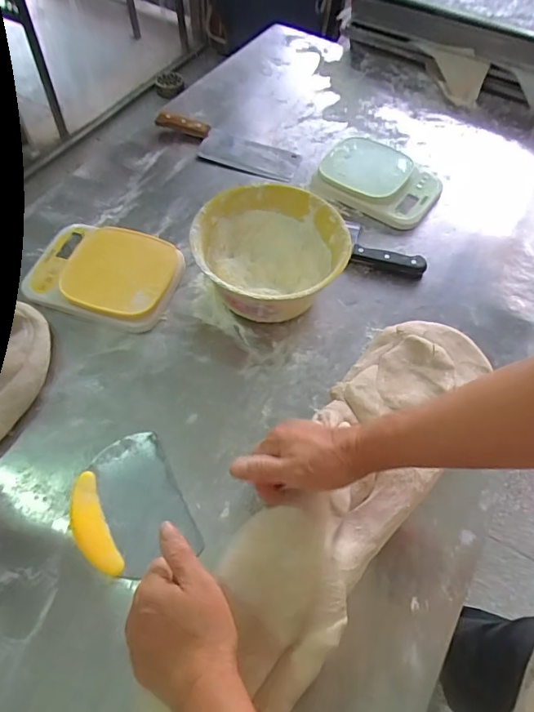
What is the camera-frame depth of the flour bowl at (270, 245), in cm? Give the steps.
Edges: (190, 247), (352, 247)
True size across the line of sight ≈ 22.4 cm
Size in the image = 352 − 190 = 162 px
Focal length ≈ 470 px
Depth = focal length × true size / size in the image = 470 × 22.4 / 162 = 65.0 cm
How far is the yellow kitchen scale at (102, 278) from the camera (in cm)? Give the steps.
Edges: (42, 253), (174, 291)
True size across the line of sight ≈ 19.5 cm
Size in the image = √((174 − 42)² + (291 − 253)²) = 137 px
Depth = focal length × true size / size in the image = 470 × 19.5 / 137 = 66.9 cm
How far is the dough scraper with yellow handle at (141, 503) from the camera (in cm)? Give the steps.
Edges: (99, 453), (150, 564)
True size across the line of sight ≈ 13.4 cm
Size in the image = √((150 − 99)² + (564 − 453)²) = 122 px
Depth = focal length × true size / size in the image = 470 × 13.4 / 122 = 51.6 cm
